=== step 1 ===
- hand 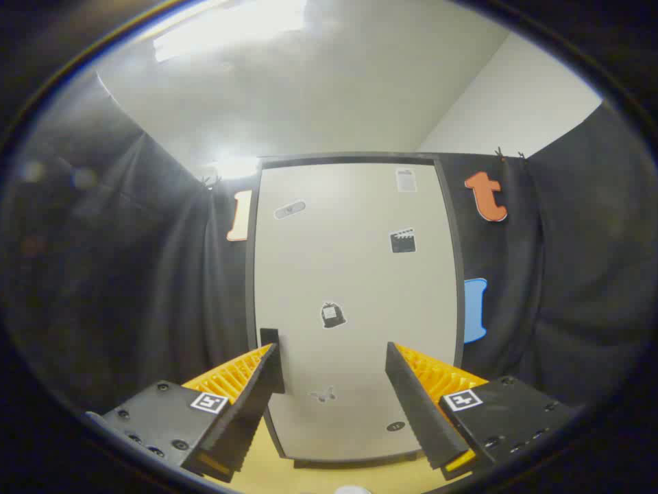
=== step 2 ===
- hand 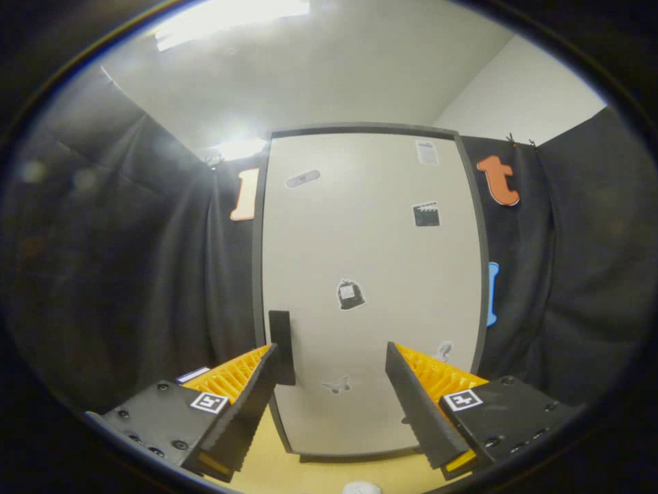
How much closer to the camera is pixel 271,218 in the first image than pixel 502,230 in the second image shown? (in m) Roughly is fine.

0.33 m.

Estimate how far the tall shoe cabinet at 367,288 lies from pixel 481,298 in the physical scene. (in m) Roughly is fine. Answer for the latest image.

About 0.20 m.

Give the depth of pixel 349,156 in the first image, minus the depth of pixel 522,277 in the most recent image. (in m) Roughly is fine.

-0.25 m.

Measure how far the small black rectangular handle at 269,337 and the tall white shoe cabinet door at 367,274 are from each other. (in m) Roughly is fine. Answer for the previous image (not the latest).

About 0.20 m.

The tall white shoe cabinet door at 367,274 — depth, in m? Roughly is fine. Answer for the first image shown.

About 0.36 m.

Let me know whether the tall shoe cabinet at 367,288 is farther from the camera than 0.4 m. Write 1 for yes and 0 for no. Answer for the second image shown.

0

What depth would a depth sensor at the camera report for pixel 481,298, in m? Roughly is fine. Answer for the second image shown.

About 0.30 m.

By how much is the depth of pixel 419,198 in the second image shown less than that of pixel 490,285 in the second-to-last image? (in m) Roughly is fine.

0.41 m.

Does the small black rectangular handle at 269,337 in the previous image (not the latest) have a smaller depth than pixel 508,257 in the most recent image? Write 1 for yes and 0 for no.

1

